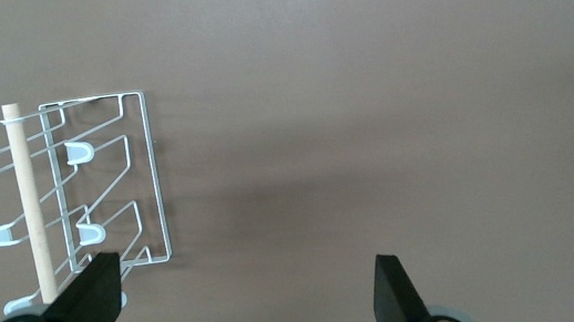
**Question:** Looking at this photo, what's the depth of the wooden dowel?
**Answer:** 37.1 cm

**Question:** Which direction and how far sideways to align the fingertips with the wooden dowel?
**Answer:** 22.1 cm to the left

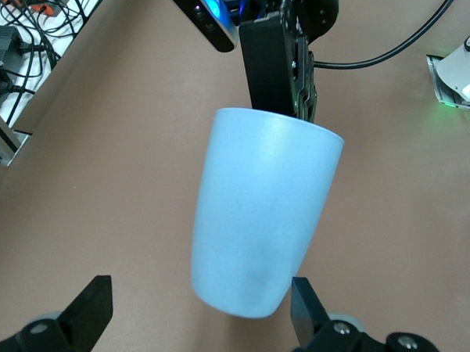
**Question:** Looking at this photo, what's the depth of the cup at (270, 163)?
**Answer:** 15.3 cm

**Question:** Which direction and how far sideways to align the fingertips with the cup?
**Answer:** 3.5 cm to the right

